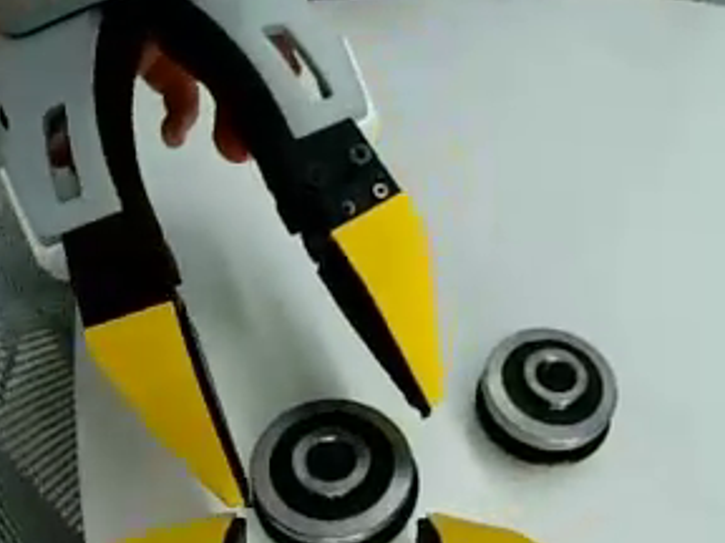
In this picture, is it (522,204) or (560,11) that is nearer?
(522,204)

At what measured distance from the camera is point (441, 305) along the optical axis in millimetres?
196

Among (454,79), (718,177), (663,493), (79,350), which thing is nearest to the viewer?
(663,493)

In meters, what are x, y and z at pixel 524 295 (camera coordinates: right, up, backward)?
(0.063, -0.009, -0.200)

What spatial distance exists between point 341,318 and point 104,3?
13.0 cm

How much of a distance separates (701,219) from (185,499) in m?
0.265

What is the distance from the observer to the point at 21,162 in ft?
0.348

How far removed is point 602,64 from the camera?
0.408 m

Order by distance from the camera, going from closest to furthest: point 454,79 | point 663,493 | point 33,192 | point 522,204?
1. point 33,192
2. point 663,493
3. point 522,204
4. point 454,79

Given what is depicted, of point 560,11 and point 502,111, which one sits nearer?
point 502,111

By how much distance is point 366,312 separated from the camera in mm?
124

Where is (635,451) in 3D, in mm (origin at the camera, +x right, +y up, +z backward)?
(87, -57, -147)

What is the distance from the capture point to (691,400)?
0.159 meters

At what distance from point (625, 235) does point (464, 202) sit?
79 millimetres

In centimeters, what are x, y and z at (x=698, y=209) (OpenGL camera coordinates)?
(18.2, 3.2, -24.5)

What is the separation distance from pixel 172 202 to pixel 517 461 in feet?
0.631

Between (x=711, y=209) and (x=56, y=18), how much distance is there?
303 millimetres

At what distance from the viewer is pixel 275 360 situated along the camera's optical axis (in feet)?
0.579

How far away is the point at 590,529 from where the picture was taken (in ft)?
0.424

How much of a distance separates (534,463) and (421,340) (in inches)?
2.23

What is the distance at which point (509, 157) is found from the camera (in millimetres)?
277

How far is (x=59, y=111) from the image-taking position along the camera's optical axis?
11.1 centimetres

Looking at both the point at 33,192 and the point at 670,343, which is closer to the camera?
the point at 33,192
